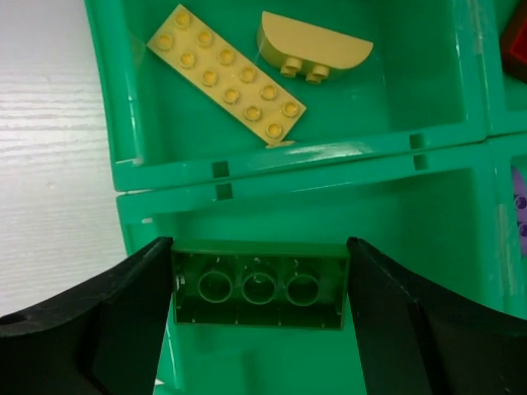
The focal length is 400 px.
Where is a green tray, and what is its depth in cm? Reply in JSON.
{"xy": [414, 96], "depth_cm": 21.5}
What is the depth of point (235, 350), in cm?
24.2
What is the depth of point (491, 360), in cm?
5.2
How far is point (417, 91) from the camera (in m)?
0.212
